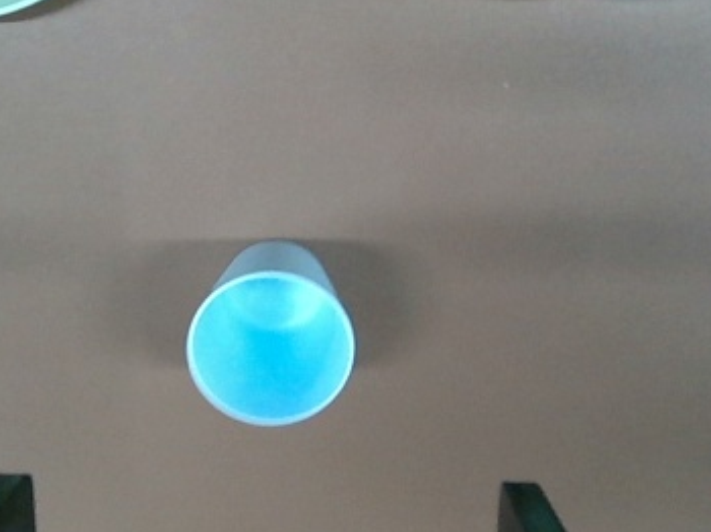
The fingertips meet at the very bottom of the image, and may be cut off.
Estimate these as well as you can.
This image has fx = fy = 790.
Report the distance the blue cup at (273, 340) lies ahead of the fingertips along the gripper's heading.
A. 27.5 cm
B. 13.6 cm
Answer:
A.
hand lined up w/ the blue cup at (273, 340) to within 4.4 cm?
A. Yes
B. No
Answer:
A.
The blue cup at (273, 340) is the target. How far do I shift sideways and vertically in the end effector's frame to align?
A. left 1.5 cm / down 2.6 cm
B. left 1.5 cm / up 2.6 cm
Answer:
A.
